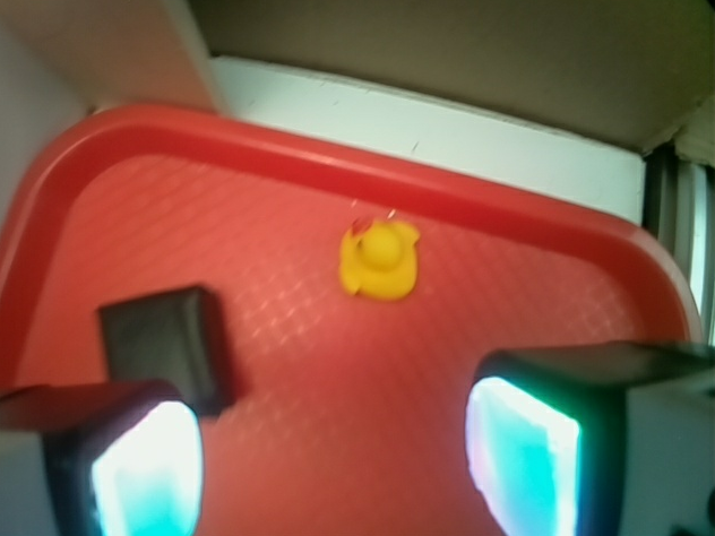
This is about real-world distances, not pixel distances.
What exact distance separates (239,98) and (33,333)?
0.144m

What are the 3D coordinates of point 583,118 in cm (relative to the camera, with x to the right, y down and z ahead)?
(10.7, -7.1, 17.4)

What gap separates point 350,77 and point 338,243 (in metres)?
0.086

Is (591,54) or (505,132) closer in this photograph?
(591,54)

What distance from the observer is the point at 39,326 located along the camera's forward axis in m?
0.148

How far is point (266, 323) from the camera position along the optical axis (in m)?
0.154

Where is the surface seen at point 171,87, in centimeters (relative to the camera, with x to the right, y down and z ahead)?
(-7.5, -7.3, 14.4)

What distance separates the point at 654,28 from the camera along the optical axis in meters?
0.123

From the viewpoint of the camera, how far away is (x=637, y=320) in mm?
164

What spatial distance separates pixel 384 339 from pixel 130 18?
0.487 ft

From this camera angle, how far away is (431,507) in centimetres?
14.6

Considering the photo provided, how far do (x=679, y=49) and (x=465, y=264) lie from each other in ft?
0.377

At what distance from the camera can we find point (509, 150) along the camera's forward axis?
18.1cm

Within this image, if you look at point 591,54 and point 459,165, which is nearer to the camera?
point 591,54

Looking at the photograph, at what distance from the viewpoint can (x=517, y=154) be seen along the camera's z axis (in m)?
0.181

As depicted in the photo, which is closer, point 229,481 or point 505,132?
point 229,481

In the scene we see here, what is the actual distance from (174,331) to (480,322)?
0.122 metres

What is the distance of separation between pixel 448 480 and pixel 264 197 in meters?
0.142

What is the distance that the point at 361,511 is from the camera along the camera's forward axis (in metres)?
0.144

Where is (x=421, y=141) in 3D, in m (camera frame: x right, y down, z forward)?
(0.031, -0.061, 0.180)

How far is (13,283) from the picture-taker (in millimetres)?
141
